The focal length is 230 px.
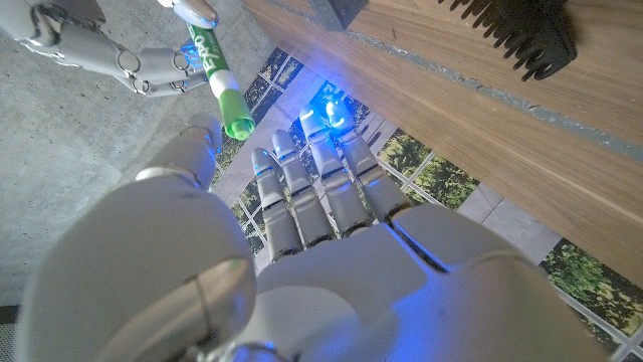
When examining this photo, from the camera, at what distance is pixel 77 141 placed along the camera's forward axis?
0.80 metres

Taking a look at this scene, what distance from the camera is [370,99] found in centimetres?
59.8

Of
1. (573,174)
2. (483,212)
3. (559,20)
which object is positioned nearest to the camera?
(559,20)

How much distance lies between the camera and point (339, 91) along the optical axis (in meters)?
0.74

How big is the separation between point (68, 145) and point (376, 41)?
105.8 centimetres

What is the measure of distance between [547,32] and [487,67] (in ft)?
0.32

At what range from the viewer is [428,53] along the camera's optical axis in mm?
303

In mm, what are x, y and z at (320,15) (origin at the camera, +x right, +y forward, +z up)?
(7, 331, 231)

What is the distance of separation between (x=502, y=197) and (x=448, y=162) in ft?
0.39

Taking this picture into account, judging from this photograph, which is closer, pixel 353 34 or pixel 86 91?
pixel 353 34

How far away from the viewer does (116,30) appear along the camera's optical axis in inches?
28.49

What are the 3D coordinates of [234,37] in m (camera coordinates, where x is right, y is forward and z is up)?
(-0.334, 0.917, 0.557)

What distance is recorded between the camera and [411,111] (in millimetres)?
469

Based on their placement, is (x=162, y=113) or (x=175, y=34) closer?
(x=175, y=34)

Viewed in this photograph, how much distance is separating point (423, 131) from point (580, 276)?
1.122 feet

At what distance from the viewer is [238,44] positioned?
3.069 feet

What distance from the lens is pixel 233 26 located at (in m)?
0.90
